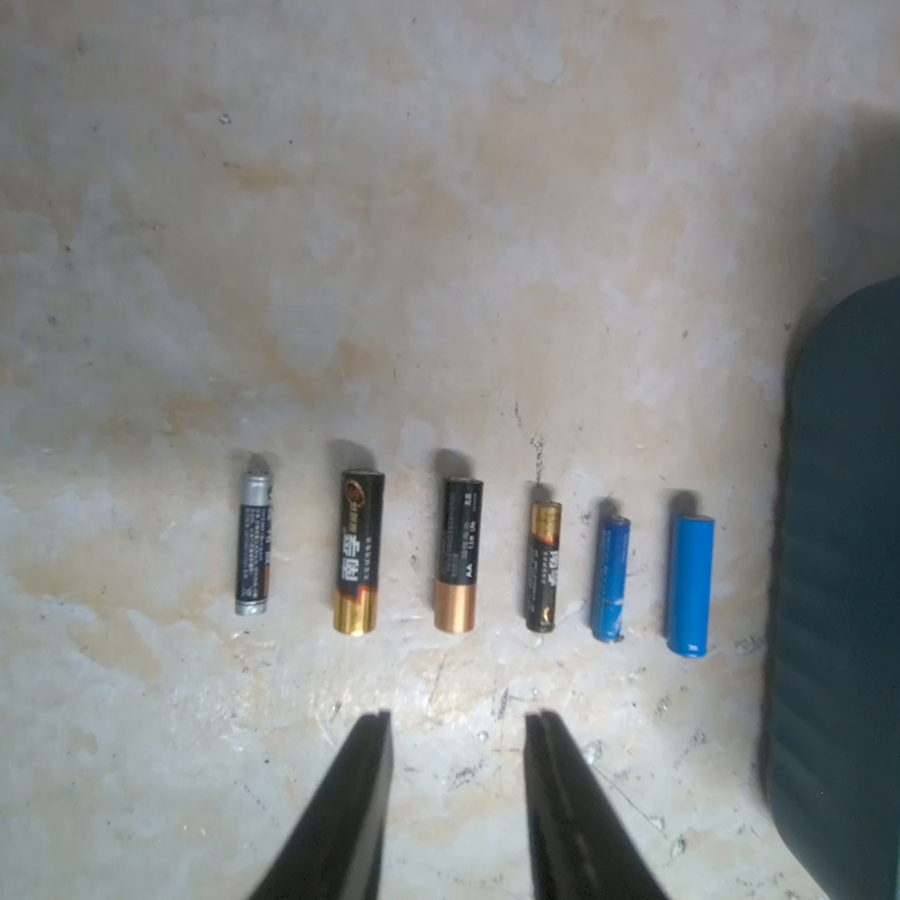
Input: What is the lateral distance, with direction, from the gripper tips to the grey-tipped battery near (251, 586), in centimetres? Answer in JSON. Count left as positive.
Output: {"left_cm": 6.9}
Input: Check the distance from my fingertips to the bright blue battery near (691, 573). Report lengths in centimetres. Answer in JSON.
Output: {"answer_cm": 11.9}
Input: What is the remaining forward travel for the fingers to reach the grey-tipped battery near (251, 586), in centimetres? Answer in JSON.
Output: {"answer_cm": 6.0}
